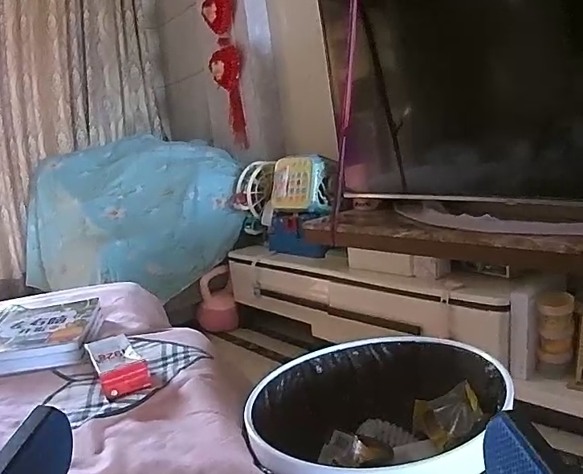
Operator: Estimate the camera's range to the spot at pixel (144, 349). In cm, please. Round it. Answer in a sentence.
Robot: Relative to the camera, the spot at pixel (144, 349) sits at a depth of 53 cm.
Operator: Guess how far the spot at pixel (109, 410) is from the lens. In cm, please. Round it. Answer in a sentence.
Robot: The depth of the spot at pixel (109, 410) is 41 cm.
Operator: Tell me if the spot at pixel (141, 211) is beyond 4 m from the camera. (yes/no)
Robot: No
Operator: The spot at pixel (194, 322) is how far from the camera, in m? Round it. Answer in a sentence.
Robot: Along the camera's viewing axis, the spot at pixel (194, 322) is 1.96 m out.
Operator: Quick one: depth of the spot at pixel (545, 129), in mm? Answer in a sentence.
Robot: The spot at pixel (545, 129) has a depth from the camera of 1105 mm.
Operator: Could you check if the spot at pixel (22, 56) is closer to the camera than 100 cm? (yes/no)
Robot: No
